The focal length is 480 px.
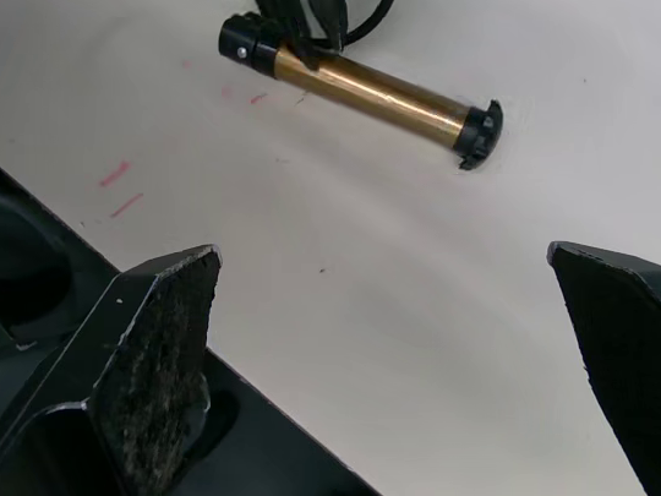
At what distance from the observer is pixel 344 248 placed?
0.910 ft

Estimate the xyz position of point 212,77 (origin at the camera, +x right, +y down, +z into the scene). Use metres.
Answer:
(-0.078, -0.113, 0.312)

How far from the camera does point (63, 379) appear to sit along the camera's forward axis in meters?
0.06

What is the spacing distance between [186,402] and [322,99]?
26.5 cm

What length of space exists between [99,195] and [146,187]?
2.6 centimetres

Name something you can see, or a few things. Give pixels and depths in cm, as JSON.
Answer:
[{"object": "hand pump", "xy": [370, 92], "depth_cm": 29.1}]

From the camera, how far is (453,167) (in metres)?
0.31

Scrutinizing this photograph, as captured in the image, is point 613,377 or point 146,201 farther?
point 146,201

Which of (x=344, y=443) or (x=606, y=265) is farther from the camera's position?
(x=344, y=443)

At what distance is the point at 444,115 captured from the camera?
0.28 metres

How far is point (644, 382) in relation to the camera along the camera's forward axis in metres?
0.07

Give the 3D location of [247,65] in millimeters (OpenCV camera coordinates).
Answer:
(-53, -119, 304)

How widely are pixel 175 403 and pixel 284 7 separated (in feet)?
0.81

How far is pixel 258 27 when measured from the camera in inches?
11.56

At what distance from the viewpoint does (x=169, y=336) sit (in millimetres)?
76

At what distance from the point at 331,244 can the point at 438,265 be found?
64 millimetres

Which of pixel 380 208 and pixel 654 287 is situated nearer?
pixel 654 287

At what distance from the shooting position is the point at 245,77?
12.42 inches
